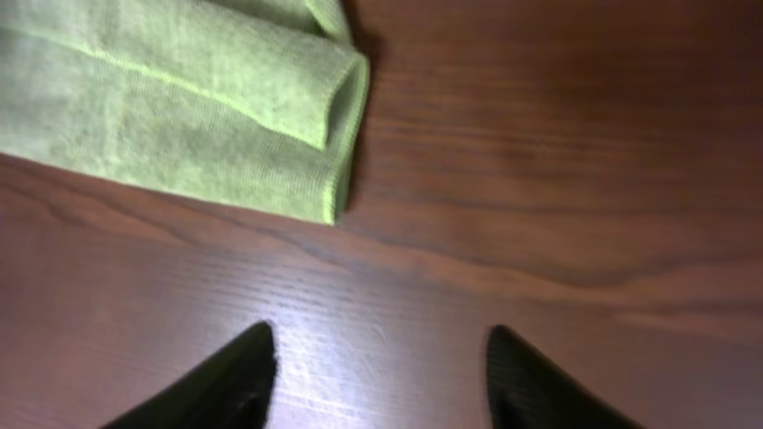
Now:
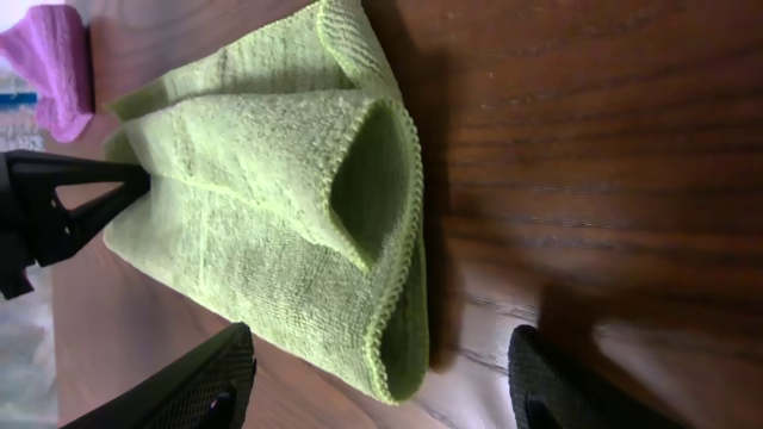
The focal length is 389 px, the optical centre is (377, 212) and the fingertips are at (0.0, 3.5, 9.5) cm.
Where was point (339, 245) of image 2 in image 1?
[307, 133]
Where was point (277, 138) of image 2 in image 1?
[289, 57]
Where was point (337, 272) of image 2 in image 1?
[295, 149]
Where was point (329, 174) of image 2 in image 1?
[331, 88]
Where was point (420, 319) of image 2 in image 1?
[344, 182]
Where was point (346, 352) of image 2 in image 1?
[310, 192]
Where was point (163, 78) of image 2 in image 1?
out of view
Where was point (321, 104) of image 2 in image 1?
[322, 45]
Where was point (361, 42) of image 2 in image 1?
[337, 12]
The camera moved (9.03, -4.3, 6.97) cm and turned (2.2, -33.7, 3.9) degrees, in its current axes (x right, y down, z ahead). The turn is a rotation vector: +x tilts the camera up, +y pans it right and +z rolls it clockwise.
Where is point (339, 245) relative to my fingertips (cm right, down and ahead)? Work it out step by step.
Match in image 1: (307, 133)
Lens distortion: small
Corrected for the turn = (307, 133) rotated by (-2.2, 33.7, -3.9) degrees = (540, 141)
Shift in x = 540 - 339 = 201 px
Pixels from centre = 540 - 377 = 163 px
Depth = (focal length * move right - pixels from centre * move ahead) / shift = (389 * 9.03 - 163 * 6.97) / 201 = (3512.67 - 1136.11) / 201 = 2376.56 / 201 = 11.8 cm
Right of the camera = (x - centre x) * depth / focal length = (339 - 377) * 11.8 / 389 = -1.2 cm
Down from the camera = (y - centre y) * depth / focal length = (245 - 212) * 11.8 / 389 = 1.0 cm
From the fingertips = (right, down, depth) - fingertips = (-1.2, 1.0, 11.8) - (0.0, 3.5, 9.5) = (-1.2, -2.5, 2.3) cm
Between the fingers? no
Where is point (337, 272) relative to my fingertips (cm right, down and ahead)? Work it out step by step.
Match in image 1: (295, 149)
Lens distortion: small
Corrected for the turn = (295, 149) rotated by (-2.2, 33.7, -3.9) degrees = (528, 160)
Shift in x = 528 - 337 = 191 px
Pixels from centre = 528 - 377 = 151 px
Depth = (focal length * move right - pixels from centre * move ahead) / shift = (389 * 9.03 - 151 * 6.97) / 191 = (3512.67 - 1052.47) / 191 = 2460.2 / 191 = 12.9 cm
Right of the camera = (x - centre x) * depth / focal length = (337 - 377) * 12.9 / 389 = -1.3 cm
Down from the camera = (y - centre y) * depth / focal length = (272 - 212) * 12.9 / 389 = 2.0 cm
From the fingertips = (right, down, depth) - fingertips = (-1.3, 2.0, 12.9) - (0.0, 3.5, 9.5) = (-1.3, -1.5, 3.4) cm
Between the fingers? no
